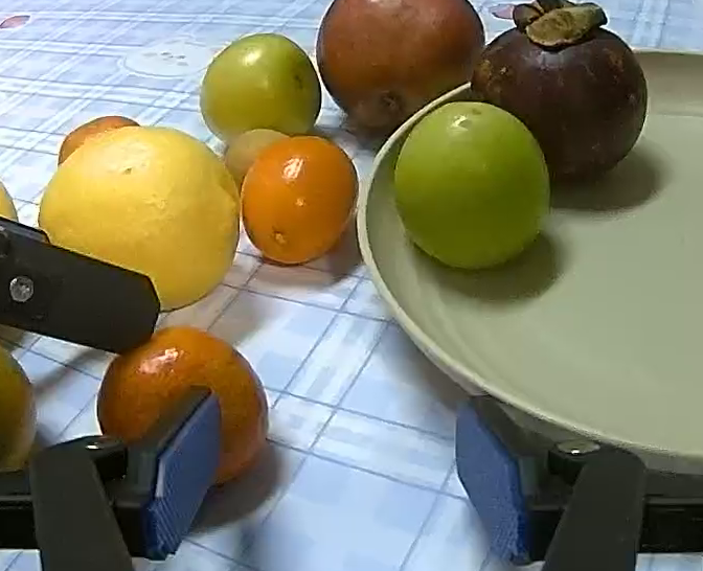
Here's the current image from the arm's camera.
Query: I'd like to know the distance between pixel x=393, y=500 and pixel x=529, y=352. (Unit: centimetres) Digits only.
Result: 5.7
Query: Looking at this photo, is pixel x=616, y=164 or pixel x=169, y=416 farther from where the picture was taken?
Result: pixel x=616, y=164
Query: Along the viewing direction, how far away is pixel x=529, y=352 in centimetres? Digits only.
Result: 21.3
